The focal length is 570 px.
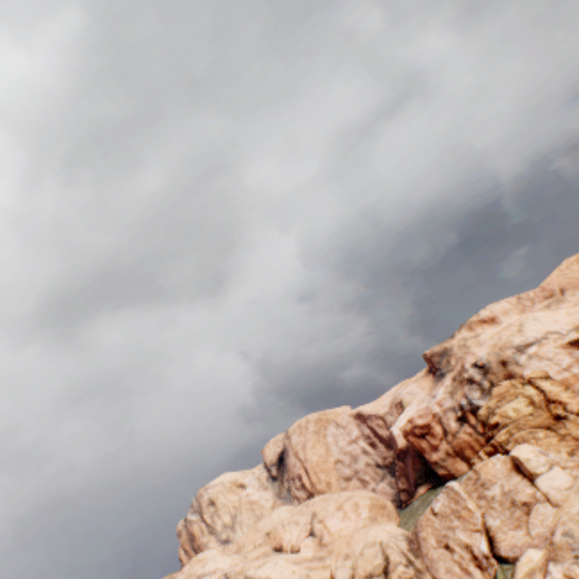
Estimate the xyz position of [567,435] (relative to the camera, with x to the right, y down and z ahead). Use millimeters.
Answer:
(18580, 10123, 39582)

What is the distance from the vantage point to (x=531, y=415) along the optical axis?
41.0 m

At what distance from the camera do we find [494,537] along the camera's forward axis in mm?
36654

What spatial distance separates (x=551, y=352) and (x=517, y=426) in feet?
21.0

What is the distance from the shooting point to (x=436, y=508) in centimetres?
3819

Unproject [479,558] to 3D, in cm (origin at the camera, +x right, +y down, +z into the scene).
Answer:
(1151, 1669, 3486)

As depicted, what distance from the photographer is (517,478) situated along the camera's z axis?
37857mm

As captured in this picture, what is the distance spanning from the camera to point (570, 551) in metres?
29.1

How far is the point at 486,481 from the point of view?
3906 cm

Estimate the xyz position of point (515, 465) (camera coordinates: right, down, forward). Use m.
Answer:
(14.89, 11.99, 38.61)

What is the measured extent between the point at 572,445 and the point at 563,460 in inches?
98.9

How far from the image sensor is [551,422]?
133 feet

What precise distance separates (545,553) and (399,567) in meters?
8.89

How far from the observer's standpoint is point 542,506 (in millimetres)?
35756

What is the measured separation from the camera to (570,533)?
2991 cm
